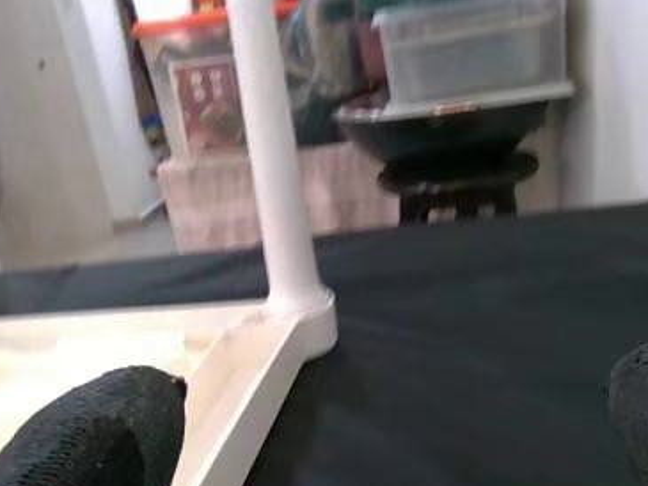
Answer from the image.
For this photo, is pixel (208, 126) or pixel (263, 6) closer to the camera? pixel (263, 6)
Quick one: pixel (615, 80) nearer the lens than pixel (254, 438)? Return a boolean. false
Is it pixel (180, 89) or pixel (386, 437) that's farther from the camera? pixel (180, 89)
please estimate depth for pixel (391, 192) 117 centimetres
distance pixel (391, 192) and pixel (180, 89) 53 centimetres
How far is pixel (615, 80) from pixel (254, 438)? 66 centimetres
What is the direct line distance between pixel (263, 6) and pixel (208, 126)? 103 centimetres
